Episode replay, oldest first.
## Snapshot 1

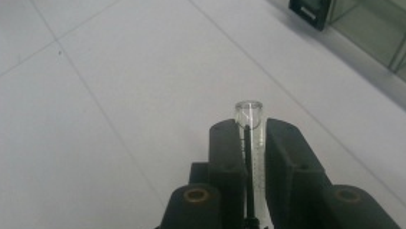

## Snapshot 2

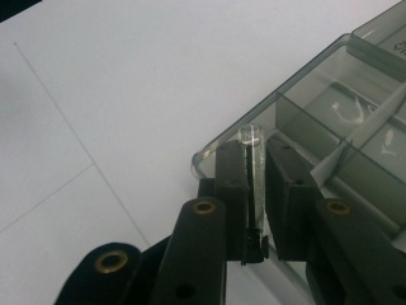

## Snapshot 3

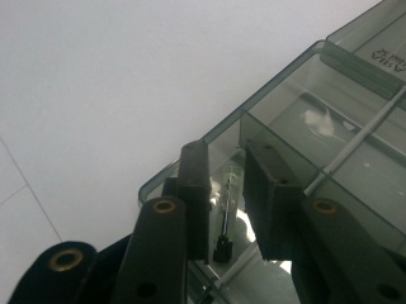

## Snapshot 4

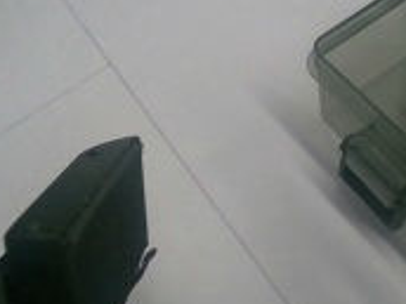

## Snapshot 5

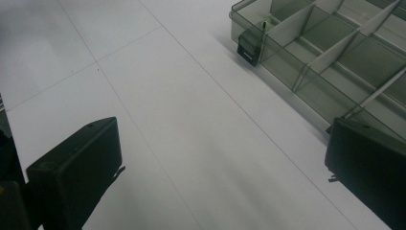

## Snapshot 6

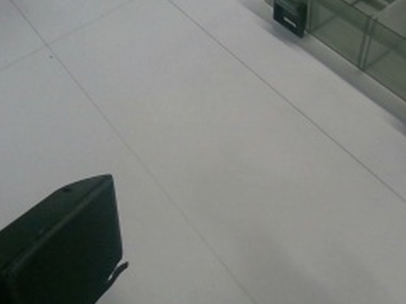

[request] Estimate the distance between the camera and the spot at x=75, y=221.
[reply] 7.7 cm
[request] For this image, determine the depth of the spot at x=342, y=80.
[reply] 22.6 cm
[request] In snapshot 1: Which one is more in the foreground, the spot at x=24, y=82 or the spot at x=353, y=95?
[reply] The spot at x=353, y=95
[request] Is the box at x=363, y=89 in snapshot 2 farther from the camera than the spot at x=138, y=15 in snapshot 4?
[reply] No
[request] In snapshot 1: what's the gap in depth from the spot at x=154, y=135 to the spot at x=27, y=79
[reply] 4.0 cm
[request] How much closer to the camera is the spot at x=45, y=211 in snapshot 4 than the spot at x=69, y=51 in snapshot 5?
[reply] 17.8 cm
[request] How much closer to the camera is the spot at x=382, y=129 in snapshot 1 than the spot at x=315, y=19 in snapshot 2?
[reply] 7.9 cm
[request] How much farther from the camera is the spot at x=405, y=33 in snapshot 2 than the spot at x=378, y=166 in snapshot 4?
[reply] 5.9 cm
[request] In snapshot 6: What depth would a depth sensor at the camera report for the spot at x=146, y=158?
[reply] 22.4 cm
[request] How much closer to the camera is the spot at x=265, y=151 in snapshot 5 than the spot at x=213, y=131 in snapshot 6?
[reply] 4.3 cm
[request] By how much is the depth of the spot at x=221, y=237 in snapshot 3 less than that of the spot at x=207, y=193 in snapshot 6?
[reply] 6.5 cm
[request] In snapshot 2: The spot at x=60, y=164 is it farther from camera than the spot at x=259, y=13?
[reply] No
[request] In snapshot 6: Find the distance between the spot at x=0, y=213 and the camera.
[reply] 22.2 cm
